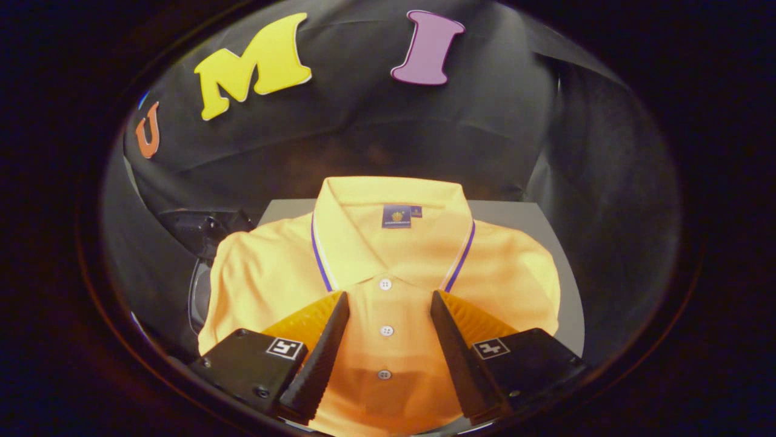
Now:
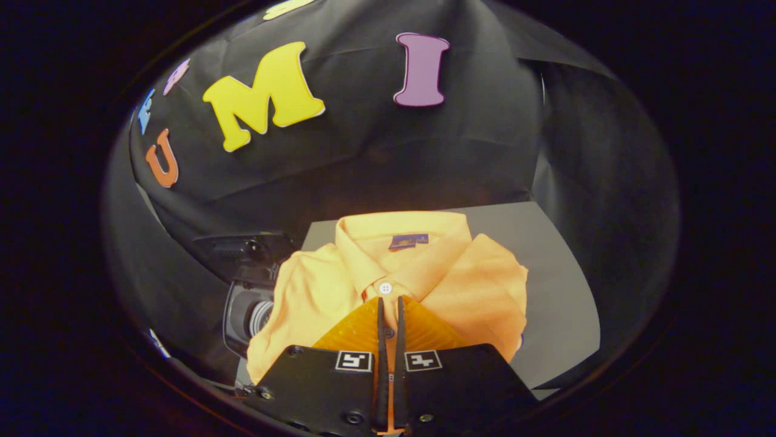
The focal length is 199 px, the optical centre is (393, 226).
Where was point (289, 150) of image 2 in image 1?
[269, 119]
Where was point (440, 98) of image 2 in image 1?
[443, 79]
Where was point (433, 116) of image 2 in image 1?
[432, 96]
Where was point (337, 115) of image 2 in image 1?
[326, 84]
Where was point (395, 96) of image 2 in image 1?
[393, 70]
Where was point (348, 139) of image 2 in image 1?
[335, 111]
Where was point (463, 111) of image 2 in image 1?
[465, 95]
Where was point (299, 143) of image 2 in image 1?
[281, 112]
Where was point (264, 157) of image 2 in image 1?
[241, 126]
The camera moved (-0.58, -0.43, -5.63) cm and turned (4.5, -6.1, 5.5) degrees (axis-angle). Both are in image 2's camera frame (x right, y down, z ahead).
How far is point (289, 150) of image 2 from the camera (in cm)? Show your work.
Match in image 1: (269, 119)
Lens distortion: too large to triangulate
Depth by eye ~ 48.0 cm
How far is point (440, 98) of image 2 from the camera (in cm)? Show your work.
Match in image 1: (443, 79)
Lens distortion: too large to triangulate
Depth by eye ~ 43.7 cm
